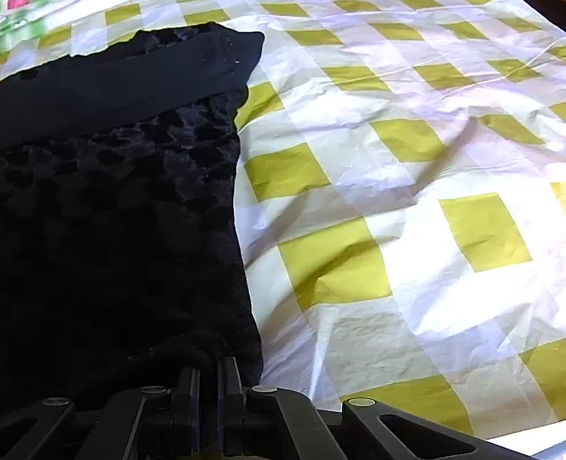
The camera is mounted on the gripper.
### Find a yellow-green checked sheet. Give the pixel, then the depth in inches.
[455, 219], 11 inches

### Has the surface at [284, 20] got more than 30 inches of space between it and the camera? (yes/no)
No

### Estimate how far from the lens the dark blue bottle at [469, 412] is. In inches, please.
I can't spot any dark blue bottle.

